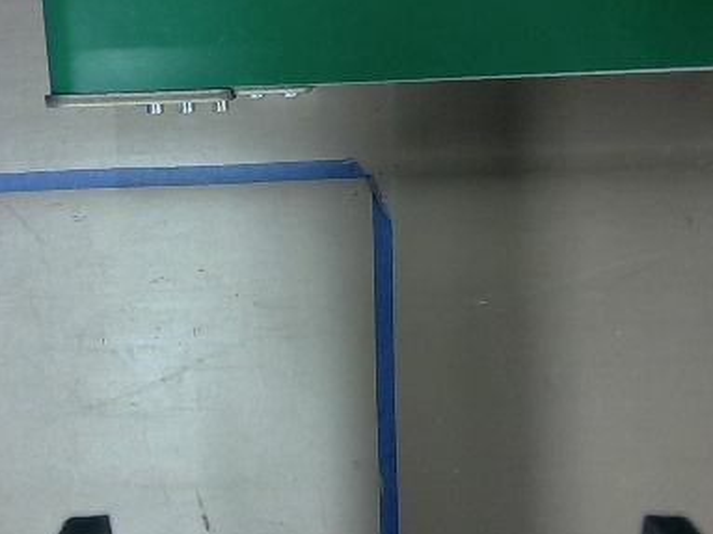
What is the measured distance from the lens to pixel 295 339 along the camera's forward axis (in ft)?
1.520

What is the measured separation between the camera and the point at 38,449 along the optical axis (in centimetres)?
47.0

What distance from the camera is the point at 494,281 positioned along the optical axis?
0.462 metres

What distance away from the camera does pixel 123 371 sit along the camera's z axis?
0.462 metres

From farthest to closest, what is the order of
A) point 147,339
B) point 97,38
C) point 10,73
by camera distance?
point 147,339 → point 10,73 → point 97,38

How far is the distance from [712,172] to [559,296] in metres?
0.101

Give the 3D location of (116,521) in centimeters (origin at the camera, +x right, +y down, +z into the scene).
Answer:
(-13.3, 14.1, 48.2)

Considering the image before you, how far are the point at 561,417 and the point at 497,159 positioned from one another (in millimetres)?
147

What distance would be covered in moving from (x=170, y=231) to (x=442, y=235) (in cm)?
14.2

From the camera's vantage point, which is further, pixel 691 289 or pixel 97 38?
pixel 691 289

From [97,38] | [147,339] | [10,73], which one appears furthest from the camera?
[147,339]

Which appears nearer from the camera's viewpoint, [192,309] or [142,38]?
[142,38]

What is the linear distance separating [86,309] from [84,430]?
6.8cm

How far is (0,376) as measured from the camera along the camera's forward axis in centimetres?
45.9

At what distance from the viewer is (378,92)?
437mm

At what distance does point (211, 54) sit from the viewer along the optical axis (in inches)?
14.20

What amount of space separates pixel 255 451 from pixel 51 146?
0.644 ft

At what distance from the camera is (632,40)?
368mm

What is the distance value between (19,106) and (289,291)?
167 millimetres

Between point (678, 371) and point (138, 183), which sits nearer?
point (138, 183)

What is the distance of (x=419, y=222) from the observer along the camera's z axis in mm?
453

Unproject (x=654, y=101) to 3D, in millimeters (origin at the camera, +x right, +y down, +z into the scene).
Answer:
(152, -85, 445)

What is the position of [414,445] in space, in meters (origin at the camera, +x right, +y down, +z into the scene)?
(0.031, 0.098, 0.480)
